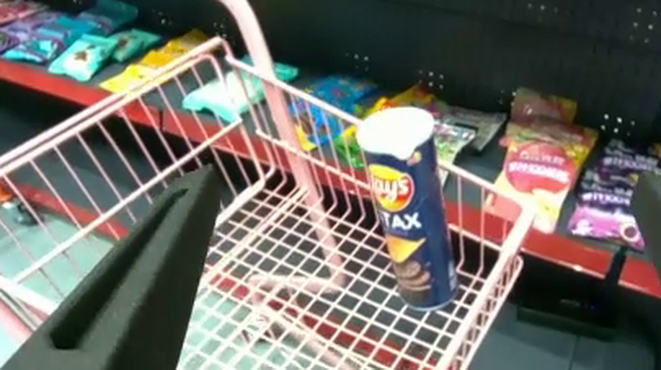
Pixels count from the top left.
Tell me how wide the can @ (410, 229) is. Report lengths in cm. -> 5.8 cm.
